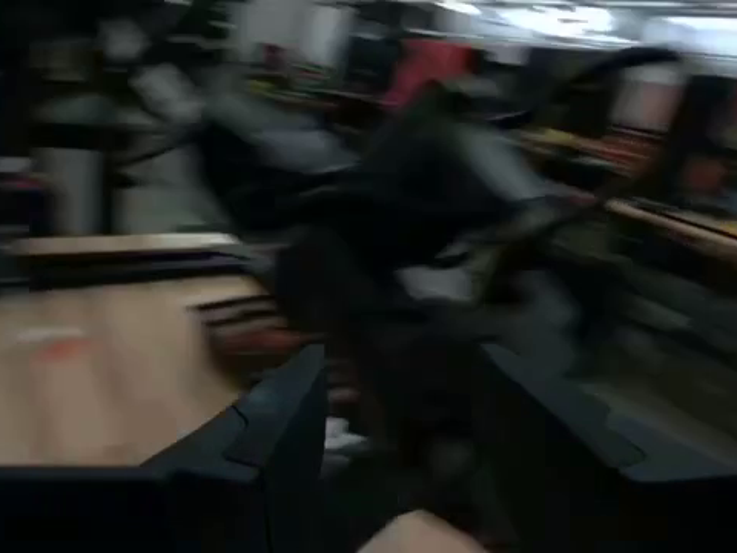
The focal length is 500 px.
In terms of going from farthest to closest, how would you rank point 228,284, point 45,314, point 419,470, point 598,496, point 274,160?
point 228,284 → point 45,314 → point 274,160 → point 419,470 → point 598,496

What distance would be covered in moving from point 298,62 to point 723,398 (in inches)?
157.66

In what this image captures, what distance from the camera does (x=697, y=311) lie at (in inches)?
95.19

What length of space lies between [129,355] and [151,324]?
0.237 ft

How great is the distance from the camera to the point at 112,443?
41.2 centimetres

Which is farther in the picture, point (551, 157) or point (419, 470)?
point (551, 157)

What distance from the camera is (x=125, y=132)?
1013 millimetres

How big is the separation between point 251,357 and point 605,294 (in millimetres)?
2204

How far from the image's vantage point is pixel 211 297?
68.9cm

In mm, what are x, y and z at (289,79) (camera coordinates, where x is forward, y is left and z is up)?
(4496, 726, 1799)

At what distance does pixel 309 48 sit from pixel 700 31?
3211 millimetres

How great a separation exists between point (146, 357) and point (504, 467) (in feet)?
1.701

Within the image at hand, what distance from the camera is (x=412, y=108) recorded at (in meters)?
0.228

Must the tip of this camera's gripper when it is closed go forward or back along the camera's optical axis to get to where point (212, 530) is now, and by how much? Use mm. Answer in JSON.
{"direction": "back", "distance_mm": 65}

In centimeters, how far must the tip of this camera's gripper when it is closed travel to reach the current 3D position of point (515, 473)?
3.3

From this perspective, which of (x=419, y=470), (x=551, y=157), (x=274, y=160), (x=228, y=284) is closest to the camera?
(x=419, y=470)

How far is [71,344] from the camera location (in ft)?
1.713

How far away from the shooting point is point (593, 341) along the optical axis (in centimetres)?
242.8

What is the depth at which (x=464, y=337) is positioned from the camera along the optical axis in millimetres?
219

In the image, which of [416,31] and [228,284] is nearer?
[228,284]

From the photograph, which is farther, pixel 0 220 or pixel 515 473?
pixel 0 220

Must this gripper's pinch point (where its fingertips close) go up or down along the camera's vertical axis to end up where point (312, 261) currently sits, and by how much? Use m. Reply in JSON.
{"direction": "up", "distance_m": 0.026}

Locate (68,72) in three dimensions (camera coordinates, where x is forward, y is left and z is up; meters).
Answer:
(0.369, 0.229, 0.155)

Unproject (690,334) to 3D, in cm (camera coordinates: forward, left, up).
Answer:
(254.7, -163.1, -29.3)

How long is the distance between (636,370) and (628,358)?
0.238 ft

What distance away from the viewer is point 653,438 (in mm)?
66

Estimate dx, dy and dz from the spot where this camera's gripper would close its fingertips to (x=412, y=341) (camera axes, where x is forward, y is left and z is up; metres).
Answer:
(0.122, -0.013, -0.012)
